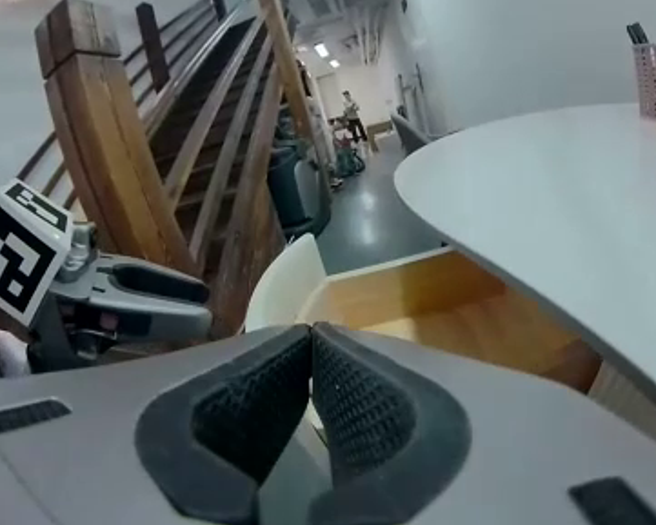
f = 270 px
est. distance the surface at (377, 431) to the surface at (289, 2) (inches)	156
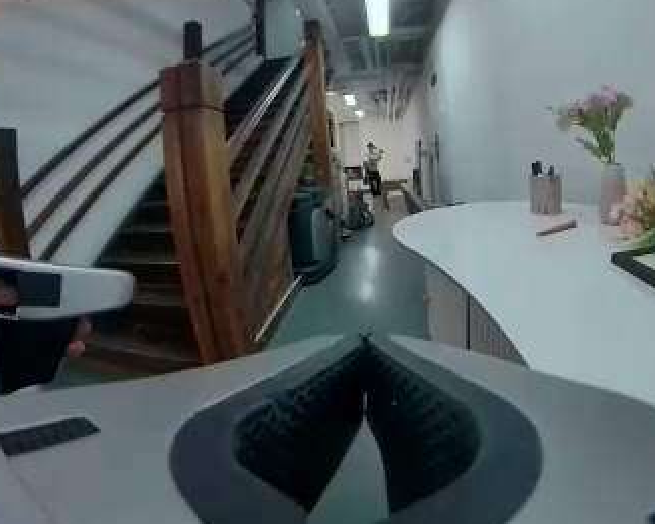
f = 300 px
est. distance the surface at (484, 305) to the surface at (134, 250) (inches)	96
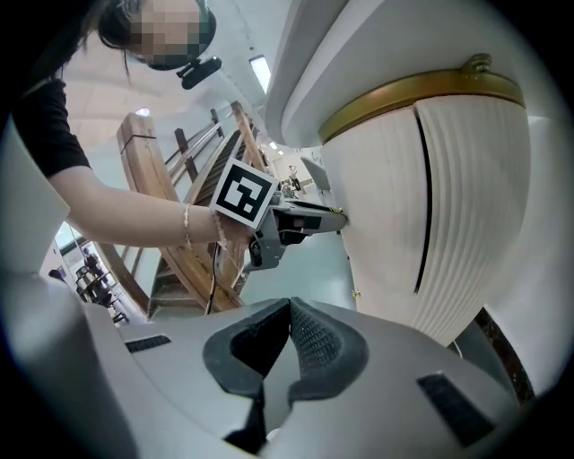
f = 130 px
est. distance the surface at (286, 269) to the surface at (335, 238) (inches)	22
